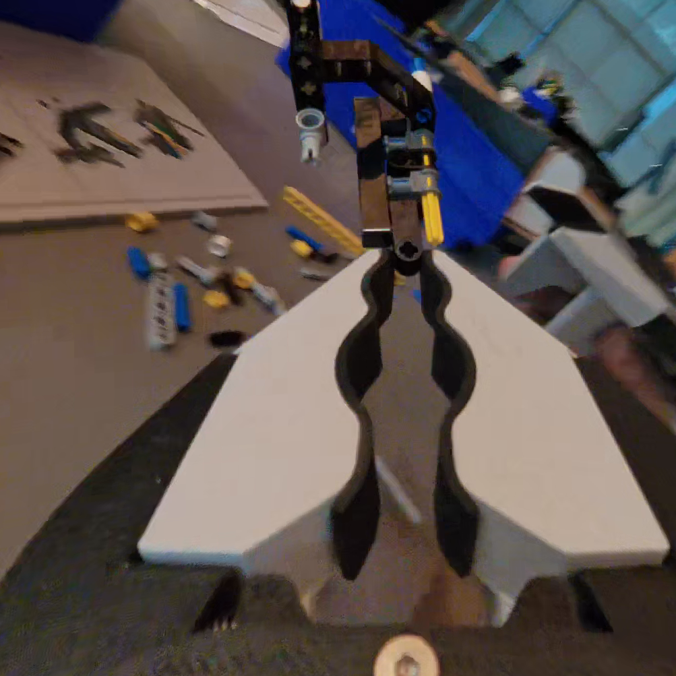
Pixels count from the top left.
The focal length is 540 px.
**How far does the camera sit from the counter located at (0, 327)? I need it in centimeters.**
18.4 centimeters

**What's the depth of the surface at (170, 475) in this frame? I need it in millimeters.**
79 millimeters

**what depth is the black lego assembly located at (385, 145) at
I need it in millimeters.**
150 millimeters

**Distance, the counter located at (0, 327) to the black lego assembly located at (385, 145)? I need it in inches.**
5.1 inches

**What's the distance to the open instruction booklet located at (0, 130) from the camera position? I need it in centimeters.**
23.2 centimeters

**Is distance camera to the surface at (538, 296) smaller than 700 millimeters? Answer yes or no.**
Yes

